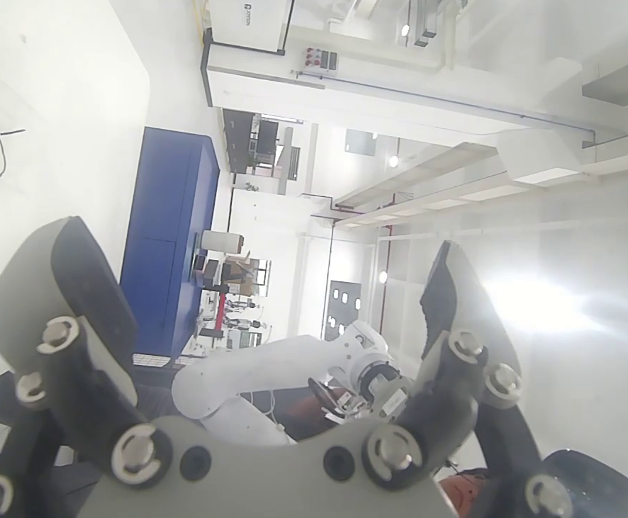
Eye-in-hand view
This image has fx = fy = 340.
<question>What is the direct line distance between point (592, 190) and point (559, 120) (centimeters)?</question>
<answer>About 121.5 centimeters.</answer>
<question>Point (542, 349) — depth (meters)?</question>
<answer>About 5.362 meters.</answer>
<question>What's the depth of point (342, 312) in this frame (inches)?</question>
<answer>Its depth is about 324.9 inches.</answer>
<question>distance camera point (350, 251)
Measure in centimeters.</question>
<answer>Its depth is about 828.1 centimeters.</answer>
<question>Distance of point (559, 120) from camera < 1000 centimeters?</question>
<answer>Yes.</answer>
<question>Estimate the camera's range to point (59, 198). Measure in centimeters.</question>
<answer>It's roughly 46.7 centimeters from the lens.</answer>
